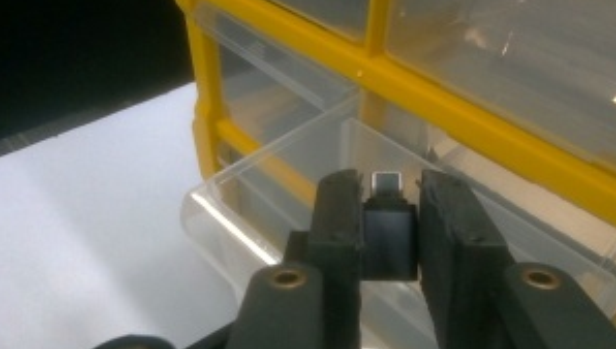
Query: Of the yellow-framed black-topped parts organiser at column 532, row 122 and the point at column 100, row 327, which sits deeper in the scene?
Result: It would be the point at column 100, row 327.
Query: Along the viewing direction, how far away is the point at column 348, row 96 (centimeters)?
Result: It's roughly 19.3 cm from the lens.
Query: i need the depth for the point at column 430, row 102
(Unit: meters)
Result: Looks like 0.166 m.
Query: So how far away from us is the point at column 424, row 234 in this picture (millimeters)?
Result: About 88 mm.
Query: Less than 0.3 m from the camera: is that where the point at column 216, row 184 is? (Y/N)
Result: Y.
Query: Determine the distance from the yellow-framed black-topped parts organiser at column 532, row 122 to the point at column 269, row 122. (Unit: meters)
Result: 0.166 m
